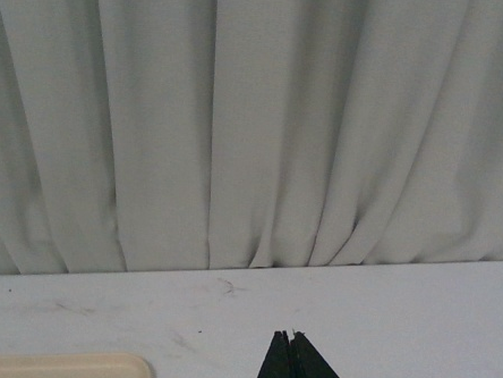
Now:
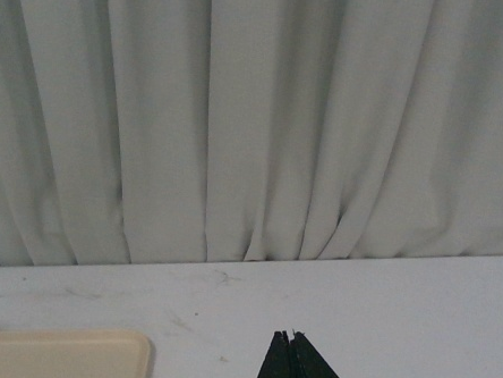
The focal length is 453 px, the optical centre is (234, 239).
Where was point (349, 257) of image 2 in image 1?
[363, 263]
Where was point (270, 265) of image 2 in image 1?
[278, 272]
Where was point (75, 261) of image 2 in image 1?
[65, 269]
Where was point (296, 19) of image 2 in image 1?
[314, 3]
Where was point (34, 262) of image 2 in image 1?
[20, 271]
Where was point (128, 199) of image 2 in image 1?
[123, 204]
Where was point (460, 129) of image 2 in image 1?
[492, 128]
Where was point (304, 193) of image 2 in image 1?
[317, 197]
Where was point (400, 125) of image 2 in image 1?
[427, 123]
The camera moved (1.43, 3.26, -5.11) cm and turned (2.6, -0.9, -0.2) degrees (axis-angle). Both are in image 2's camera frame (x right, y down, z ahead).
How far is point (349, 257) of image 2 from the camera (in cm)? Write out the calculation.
In image 1: (363, 263)
Lens distortion: small
Corrected for the turn = (363, 263) rotated by (-2.6, 0.9, 0.2) degrees = (371, 284)
Shift in y = 284 - 257 = 27 px
Pixels from centre = 284 - 239 = 45 px
Depth = (focal length * move down - pixels from centre * move ahead) / shift = (453 * 3.26 - 45 * (-5.11)) / 27 = (1476.78 - (-229.95)) / 27 = 1706.73 / 27 = 63.2 cm
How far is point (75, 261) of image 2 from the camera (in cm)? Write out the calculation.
In image 1: (65, 269)
Lens distortion: small
Corrected for the turn = (65, 269) rotated by (-2.6, 0.9, 0.2) degrees = (72, 289)
Shift in y = 289 - 261 = 28 px
Pixels from centre = 289 - 239 = 50 px
Depth = (focal length * move down - pixels from centre * move ahead) / shift = (453 * 3.26 - 50 * (-5.11)) / 28 = (1476.78 - (-255.5)) / 28 = 1732.28 / 28 = 61.9 cm
